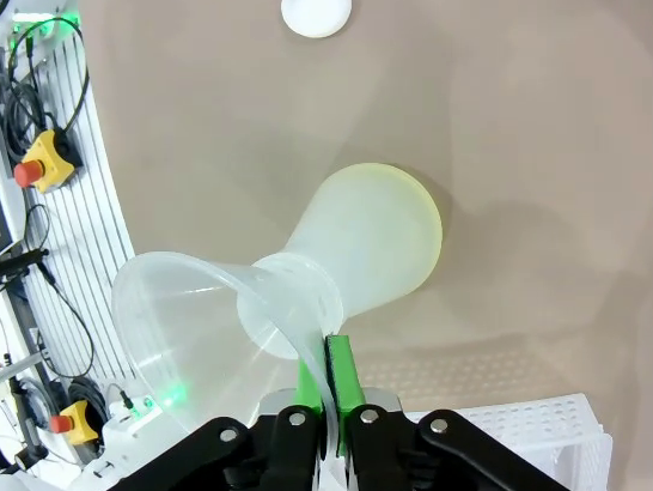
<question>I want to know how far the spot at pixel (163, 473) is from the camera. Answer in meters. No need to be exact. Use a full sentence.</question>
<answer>Seen from the camera, the spot at pixel (163, 473) lies at a depth of 0.08 m.</answer>
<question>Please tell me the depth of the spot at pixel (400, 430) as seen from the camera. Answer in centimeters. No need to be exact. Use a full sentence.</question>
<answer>Seen from the camera, the spot at pixel (400, 430) lies at a depth of 10 cm.</answer>
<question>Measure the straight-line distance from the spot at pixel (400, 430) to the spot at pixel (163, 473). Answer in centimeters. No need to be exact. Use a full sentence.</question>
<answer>The estimated distance from the spot at pixel (163, 473) to the spot at pixel (400, 430) is 6 cm.</answer>
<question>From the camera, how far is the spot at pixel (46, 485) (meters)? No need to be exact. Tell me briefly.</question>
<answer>The depth of the spot at pixel (46, 485) is 0.96 m.</answer>
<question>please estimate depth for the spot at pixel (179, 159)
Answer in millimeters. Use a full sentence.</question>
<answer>Relative to the camera, the spot at pixel (179, 159) sits at a depth of 379 mm.</answer>
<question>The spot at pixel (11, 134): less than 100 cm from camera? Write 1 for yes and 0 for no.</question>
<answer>1</answer>
